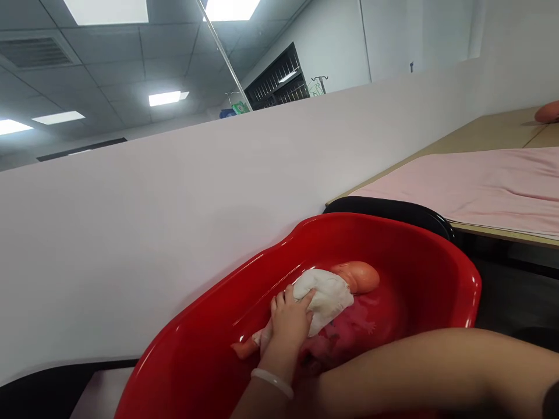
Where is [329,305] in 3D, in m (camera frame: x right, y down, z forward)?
(0.130, 0.329, 0.483)

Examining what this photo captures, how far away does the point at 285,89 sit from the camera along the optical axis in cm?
268.7

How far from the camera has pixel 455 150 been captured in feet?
3.740

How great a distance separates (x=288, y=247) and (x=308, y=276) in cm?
15.0

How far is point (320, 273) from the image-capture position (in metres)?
0.514

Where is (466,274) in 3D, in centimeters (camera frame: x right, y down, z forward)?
(36.5, 16.8, 37.2)

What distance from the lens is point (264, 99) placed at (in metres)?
3.186

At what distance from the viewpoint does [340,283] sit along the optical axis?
50.6 centimetres

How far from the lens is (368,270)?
1.782 feet

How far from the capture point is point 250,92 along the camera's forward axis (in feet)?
10.576

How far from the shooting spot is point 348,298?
1.658 feet

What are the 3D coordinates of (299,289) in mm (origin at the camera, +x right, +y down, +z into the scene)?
(51, 275, 482)

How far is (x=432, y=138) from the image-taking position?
1.048m

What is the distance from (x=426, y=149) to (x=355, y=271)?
1.060 metres
